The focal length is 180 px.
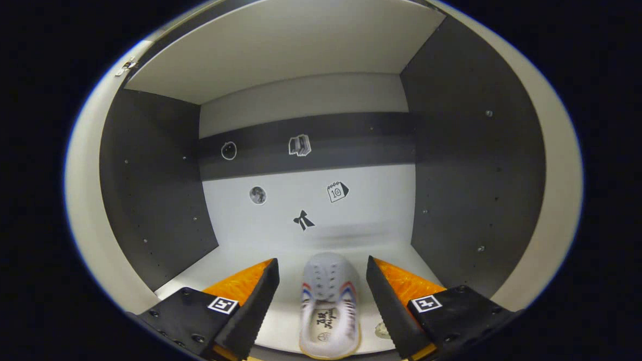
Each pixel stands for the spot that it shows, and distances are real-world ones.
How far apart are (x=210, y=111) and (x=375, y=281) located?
1.588 feet

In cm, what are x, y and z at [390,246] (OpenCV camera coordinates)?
(15.7, 16.7, 34.5)

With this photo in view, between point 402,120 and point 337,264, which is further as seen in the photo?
point 402,120

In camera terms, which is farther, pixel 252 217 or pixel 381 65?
pixel 252 217

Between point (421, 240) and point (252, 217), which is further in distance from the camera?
point (252, 217)

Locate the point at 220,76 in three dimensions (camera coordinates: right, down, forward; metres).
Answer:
(-0.196, -0.238, 0.241)

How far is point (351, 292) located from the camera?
17.6 cm

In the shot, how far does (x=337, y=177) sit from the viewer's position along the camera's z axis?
0.338 metres

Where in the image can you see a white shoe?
(329, 307)

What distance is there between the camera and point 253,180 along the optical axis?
1.149 feet

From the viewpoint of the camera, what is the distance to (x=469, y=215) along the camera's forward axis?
0.147m

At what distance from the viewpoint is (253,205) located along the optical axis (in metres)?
0.357

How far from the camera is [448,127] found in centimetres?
17.8

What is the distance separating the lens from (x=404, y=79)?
0.272 meters

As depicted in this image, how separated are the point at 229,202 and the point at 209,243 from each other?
5.66 inches

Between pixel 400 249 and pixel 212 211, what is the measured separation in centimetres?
45.9

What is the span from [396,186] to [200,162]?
0.454 meters

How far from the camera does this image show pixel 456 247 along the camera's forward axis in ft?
0.539
